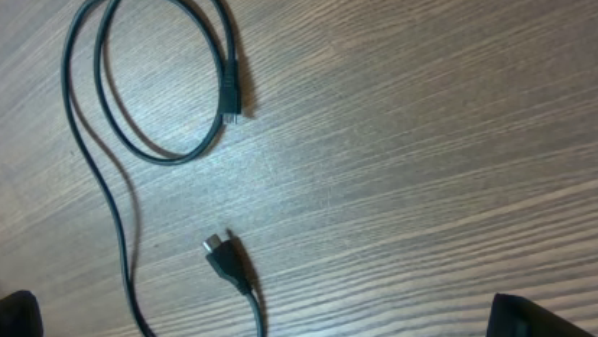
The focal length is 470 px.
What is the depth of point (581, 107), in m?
0.245
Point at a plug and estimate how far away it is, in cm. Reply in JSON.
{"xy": [224, 259], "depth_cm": 35.8}
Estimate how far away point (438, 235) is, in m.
0.290
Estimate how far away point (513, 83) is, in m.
0.258
